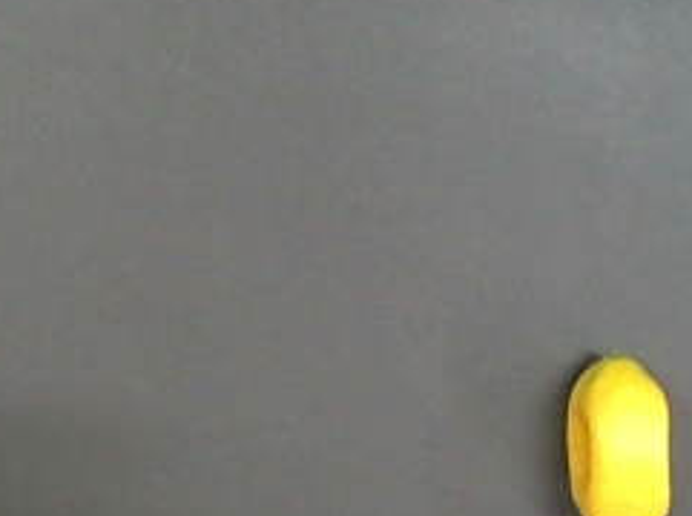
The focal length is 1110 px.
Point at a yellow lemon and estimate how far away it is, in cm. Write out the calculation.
Location: (618, 460)
Edge pixels: (567, 449), (667, 445)
Apparent size = √((667 - 567)² + (449 - 445)²) = 100 px
True size ≈ 4.4 cm
Distance = focal length × true size / apparent size = 1110 × 4.4 / 100 = 48.8 cm
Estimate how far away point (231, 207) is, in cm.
51.9
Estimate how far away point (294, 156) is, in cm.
51.2
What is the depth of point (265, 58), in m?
0.503
